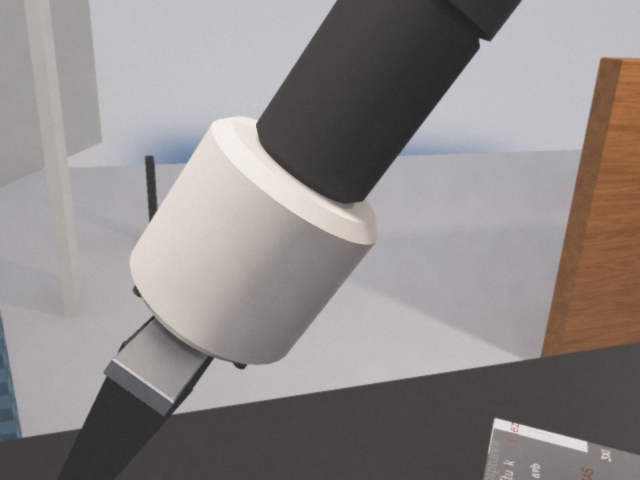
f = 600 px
[request] Quick check: how far is the spot at pixel 274,338 from the spot at pixel 299,356?
[A] 192.8 centimeters
[B] 331.4 centimeters
[reply] [A]
[request] How far into the scene is the spot at pixel 274,338, counting from the camera?
[A] 4.5 centimeters
[B] 7.1 centimeters
[C] 11.3 centimeters
[D] 18.1 centimeters
[reply] [D]
[request] Give me the direct distance from the spot at pixel 292,173 to the spot at pixel 461,22.
[A] 11.2 centimeters
[B] 6.0 centimeters
[reply] [B]
